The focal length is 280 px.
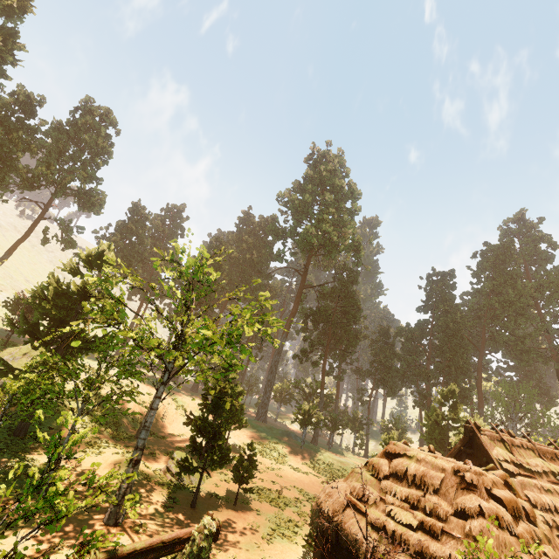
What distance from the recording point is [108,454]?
18547 mm

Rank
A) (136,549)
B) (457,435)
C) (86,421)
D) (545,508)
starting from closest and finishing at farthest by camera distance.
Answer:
(136,549) < (545,508) < (86,421) < (457,435)

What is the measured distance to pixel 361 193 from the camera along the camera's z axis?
53.8m

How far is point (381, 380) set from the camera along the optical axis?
54.5m

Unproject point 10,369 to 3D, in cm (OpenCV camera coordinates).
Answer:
(-1731, 581, 1795)

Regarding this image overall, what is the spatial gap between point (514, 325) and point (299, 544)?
164ft

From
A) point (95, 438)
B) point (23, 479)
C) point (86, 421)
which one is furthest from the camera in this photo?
point (86, 421)

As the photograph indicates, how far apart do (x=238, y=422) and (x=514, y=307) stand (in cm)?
5169

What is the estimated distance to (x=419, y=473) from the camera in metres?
9.65

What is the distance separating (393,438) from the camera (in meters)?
23.1

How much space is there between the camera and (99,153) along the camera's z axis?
36.2 meters

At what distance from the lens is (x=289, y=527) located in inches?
659

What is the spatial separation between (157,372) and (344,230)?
4637cm

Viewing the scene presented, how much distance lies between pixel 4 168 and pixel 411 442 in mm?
62293

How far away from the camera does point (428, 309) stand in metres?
57.6

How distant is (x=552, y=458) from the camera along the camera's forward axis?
1495 cm

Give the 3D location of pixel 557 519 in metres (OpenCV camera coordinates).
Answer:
(11.66, 10.05, 11.71)

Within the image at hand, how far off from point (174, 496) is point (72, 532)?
260 inches

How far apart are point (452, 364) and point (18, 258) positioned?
102539 millimetres

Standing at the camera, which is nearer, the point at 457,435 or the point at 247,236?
the point at 457,435

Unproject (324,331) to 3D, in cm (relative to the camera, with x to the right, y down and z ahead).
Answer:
(796, 919, 4944)

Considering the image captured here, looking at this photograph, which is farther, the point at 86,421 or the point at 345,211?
the point at 345,211
